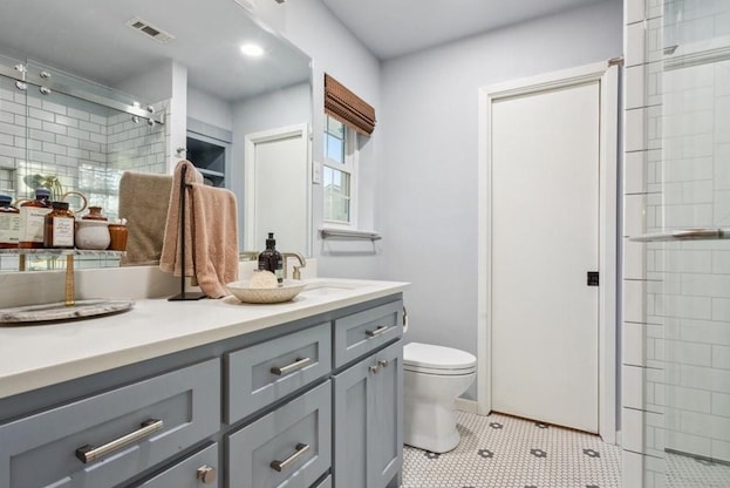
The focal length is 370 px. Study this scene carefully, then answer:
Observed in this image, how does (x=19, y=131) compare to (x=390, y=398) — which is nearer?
(x=19, y=131)

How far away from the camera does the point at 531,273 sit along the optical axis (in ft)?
7.37

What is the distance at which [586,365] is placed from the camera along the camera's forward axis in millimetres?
2101

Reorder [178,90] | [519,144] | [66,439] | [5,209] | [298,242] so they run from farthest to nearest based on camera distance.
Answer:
[519,144] > [298,242] > [178,90] > [5,209] > [66,439]

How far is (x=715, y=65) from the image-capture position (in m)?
0.94

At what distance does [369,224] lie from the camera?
2.61 m

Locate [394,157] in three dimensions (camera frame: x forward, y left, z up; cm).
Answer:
(267, -21, 63)

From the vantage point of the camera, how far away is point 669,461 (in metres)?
1.19

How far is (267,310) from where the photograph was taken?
3.21ft

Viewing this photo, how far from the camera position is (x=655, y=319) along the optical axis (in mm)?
1300

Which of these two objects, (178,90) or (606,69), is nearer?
(178,90)

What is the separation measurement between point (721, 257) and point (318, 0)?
2.13 meters

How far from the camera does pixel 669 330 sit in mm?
1205

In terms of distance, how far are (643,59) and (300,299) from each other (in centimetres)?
149

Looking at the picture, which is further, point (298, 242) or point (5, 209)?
point (298, 242)

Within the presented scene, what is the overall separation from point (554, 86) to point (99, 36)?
2224 mm

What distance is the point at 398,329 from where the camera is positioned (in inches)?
63.7

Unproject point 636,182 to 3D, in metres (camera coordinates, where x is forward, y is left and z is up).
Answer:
(1.36, -1.00, 0.23)

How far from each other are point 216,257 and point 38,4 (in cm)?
84

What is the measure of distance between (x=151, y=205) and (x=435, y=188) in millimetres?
1768

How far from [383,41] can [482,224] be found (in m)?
1.38

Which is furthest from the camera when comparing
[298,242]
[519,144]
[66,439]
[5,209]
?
[519,144]

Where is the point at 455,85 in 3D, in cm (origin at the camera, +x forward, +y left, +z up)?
(244, -60, 105)
